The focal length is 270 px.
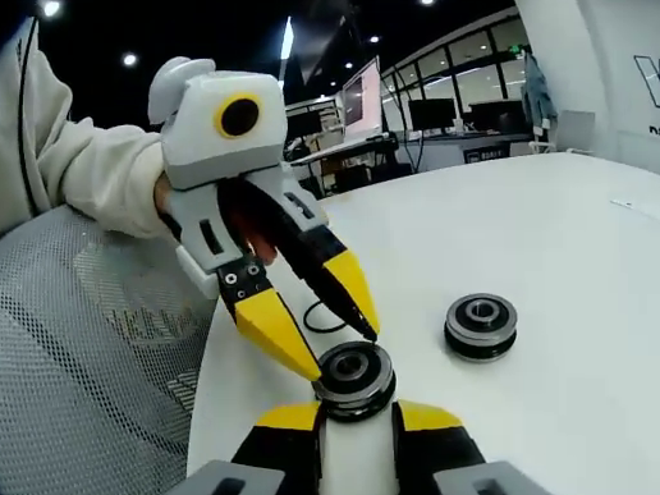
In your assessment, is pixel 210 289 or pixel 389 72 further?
pixel 389 72

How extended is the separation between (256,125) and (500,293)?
0.637ft

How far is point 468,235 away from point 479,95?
414.1 centimetres

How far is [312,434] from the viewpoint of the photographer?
7.8 cm

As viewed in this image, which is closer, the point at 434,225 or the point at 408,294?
the point at 408,294

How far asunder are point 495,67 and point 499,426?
13.665ft

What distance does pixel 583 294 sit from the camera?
12.7cm

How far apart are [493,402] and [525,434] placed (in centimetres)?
2.5

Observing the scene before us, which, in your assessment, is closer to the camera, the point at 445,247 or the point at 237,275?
the point at 237,275

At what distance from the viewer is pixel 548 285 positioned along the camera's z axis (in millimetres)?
151

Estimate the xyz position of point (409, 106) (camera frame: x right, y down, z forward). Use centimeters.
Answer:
(77.9, -146.5, 242.5)

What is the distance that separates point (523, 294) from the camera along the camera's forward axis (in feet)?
0.504

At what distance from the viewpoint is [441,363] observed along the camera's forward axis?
0.127 meters

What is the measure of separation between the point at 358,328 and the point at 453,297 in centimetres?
8.5

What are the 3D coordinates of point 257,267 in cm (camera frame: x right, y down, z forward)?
(-3.7, 1.0, 13.4)

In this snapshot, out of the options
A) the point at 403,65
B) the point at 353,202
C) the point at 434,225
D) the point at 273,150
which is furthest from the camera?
the point at 403,65

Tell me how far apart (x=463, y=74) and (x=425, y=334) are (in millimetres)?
4548

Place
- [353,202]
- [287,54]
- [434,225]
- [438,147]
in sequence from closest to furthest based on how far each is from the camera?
[434,225] < [353,202] < [438,147] < [287,54]

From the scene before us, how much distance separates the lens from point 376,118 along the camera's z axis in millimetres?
697

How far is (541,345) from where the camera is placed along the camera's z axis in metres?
0.110

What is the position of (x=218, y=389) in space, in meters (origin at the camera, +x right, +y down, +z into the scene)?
(-0.078, 0.093, 0.154)

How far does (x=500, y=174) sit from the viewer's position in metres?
0.491

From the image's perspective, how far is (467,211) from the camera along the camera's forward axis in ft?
1.081
